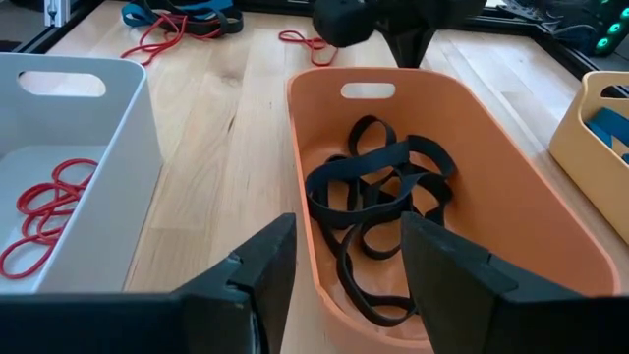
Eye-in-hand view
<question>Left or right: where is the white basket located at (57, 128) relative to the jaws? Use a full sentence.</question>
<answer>In the photo, the white basket located at (57, 128) is found to the left of the gripper.</answer>
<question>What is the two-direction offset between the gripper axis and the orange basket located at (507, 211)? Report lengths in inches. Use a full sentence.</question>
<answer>To center the orange basket located at (507, 211) on the tool axis, the gripper moves 4.6 in right and 1.6 in down.</answer>
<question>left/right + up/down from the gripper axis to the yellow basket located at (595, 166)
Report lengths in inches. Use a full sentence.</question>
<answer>In the tool frame, pointing the fingers straight at the yellow basket located at (595, 166) calls for a shift of 9.3 in right and 1.3 in down.</answer>
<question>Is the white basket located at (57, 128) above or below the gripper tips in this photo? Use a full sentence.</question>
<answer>The white basket located at (57, 128) appears above the gripper tips in the photo.</answer>
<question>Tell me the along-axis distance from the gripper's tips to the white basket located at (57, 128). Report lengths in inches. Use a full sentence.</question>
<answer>Looking down the gripper's axis, the fingertips are behind the white basket located at (57, 128) by 6.3 in.</answer>
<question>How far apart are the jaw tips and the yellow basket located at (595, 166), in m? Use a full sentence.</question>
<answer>From the end effector fingertips to the yellow basket located at (595, 166) it is 0.290 m.</answer>
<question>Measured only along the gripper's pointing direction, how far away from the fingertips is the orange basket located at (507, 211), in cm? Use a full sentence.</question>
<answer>The along-axis distance from the fingertips to the orange basket located at (507, 211) works out to 9.3 cm.</answer>
